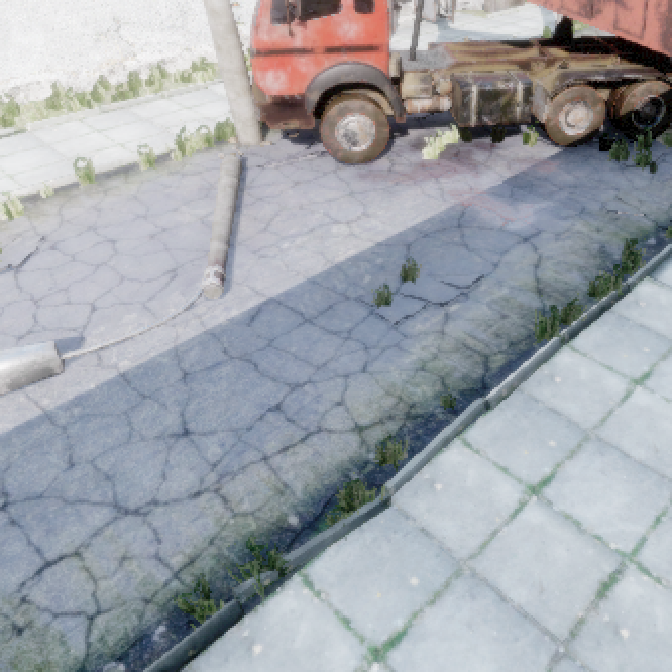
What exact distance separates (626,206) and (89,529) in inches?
343

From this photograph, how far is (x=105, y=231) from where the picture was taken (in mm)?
10815

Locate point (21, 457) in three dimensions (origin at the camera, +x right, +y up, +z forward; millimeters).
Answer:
(-3008, -1119, 7303)

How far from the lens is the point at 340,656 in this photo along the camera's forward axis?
5.32m

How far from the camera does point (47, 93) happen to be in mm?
15945

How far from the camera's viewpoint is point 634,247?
8.42m

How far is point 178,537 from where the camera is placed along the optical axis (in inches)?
249

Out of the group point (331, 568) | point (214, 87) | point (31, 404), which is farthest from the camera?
point (214, 87)

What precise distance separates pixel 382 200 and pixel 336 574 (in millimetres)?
6718

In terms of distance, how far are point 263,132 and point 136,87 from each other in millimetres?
4500

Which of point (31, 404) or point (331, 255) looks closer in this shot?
point (31, 404)

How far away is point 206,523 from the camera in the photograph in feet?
21.0

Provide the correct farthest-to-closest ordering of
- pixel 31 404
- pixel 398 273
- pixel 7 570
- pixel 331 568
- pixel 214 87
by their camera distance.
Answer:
pixel 214 87, pixel 398 273, pixel 31 404, pixel 7 570, pixel 331 568

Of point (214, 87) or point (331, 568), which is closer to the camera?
point (331, 568)

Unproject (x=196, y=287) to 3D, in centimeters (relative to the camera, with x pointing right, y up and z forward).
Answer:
(-183, 72, 936)

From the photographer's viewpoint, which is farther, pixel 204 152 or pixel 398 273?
pixel 204 152

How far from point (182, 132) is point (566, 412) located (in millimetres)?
9373

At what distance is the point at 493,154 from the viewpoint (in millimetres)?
12128

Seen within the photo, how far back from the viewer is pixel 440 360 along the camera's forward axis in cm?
771

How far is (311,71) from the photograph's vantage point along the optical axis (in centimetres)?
1083

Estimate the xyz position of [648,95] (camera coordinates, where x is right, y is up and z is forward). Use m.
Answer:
(6.15, 4.73, 11.41)

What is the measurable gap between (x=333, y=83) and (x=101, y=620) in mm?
8464

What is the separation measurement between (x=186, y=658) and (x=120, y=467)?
220 centimetres
